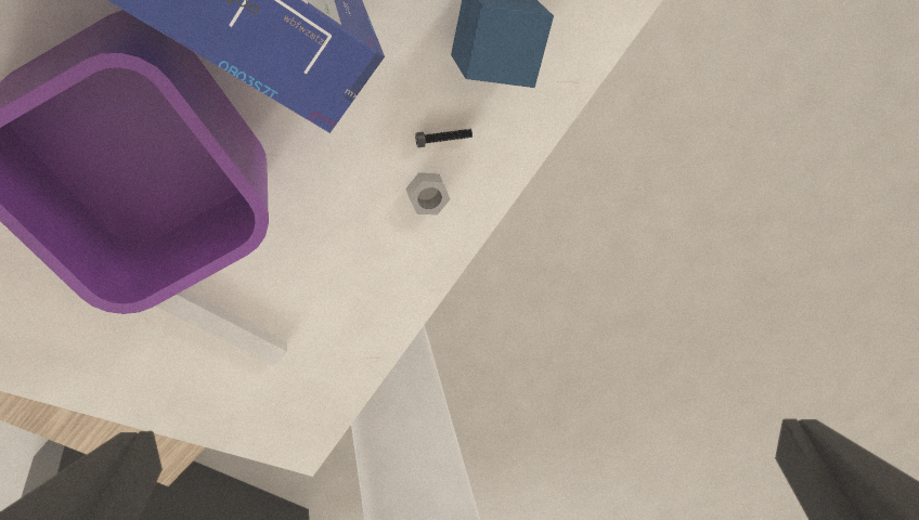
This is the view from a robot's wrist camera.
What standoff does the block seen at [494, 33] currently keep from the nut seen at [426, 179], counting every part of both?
0.06 m
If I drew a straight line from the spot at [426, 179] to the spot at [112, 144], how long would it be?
0.15 m
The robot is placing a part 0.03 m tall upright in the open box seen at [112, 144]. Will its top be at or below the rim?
Yes
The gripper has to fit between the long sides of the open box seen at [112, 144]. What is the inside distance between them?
0.08 m
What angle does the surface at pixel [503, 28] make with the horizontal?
0 degrees
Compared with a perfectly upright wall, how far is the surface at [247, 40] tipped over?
90 degrees
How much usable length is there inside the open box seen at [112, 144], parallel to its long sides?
0.09 m
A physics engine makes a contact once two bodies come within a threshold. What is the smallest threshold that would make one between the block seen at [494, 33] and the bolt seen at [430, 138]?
0.03 m
